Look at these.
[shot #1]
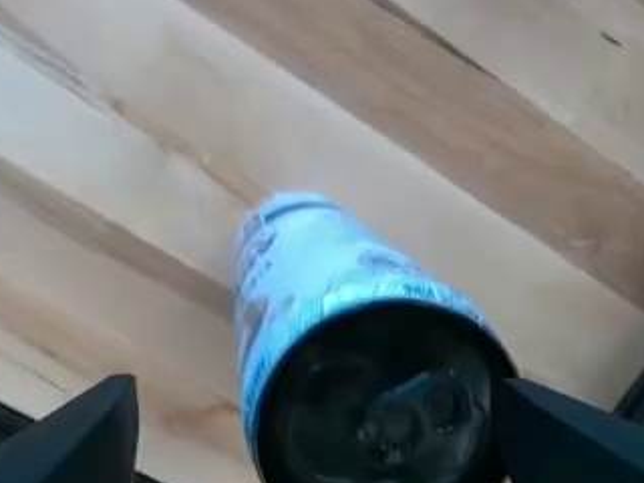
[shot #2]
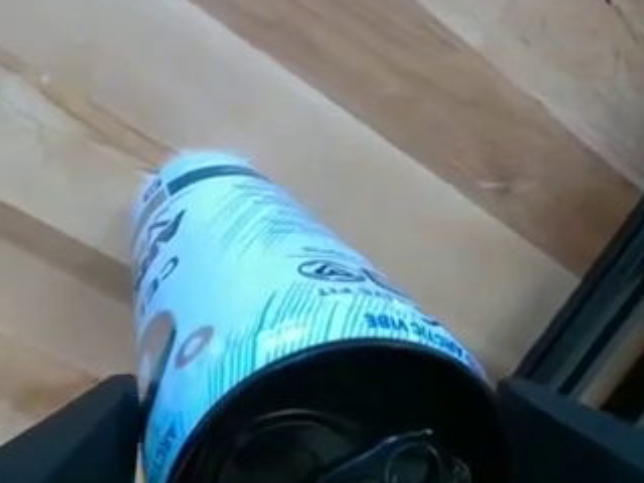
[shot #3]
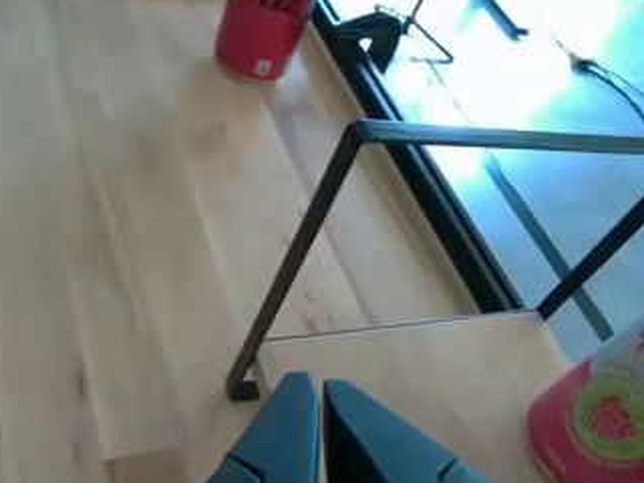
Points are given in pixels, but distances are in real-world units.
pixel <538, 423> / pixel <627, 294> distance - 195.5 cm.
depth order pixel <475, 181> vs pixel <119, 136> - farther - Pixel <475, 181>.
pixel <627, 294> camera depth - 210.7 cm.
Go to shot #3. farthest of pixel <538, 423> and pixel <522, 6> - Pixel <522, 6>.
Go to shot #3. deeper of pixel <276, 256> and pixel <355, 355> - Pixel <276, 256>.
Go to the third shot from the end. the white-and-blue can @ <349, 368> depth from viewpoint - 12.5 cm.
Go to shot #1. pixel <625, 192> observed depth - 29.3 cm.
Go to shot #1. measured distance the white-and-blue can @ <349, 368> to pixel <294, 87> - 16.3 cm.
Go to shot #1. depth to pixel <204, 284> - 27.3 cm.
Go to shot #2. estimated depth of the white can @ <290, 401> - 9.1 cm.
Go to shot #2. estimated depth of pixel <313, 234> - 13.5 cm.
